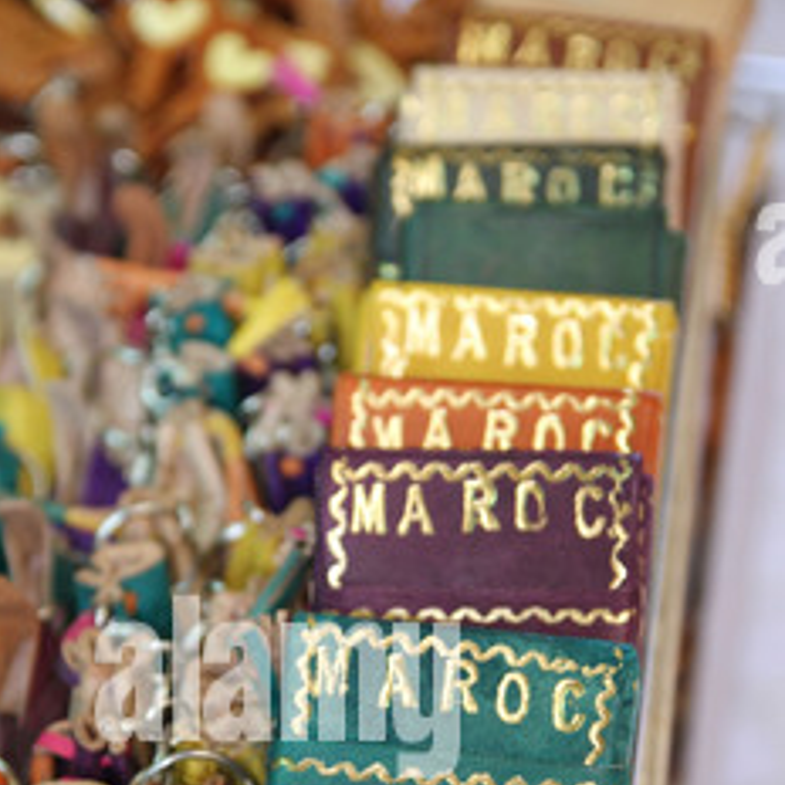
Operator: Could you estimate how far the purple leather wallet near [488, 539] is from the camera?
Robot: Roughly 0.534 m.
